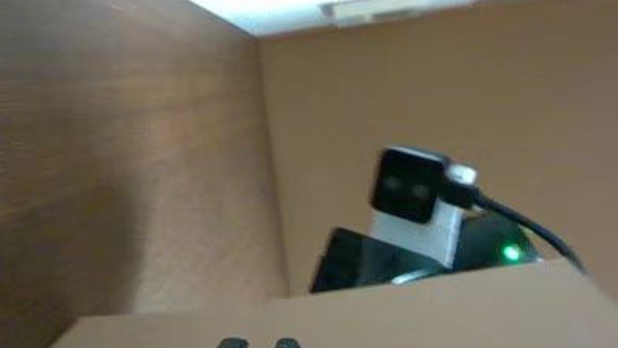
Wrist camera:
In camera coordinates, the surface at (34, 71) has a depth of 25 cm.
In the real scene, the surface at (298, 21) and the surface at (278, 37) are separated by 11 cm, point to point.
Measured point to point, the surface at (420, 136) and the surface at (34, 71) are 74 cm apart.
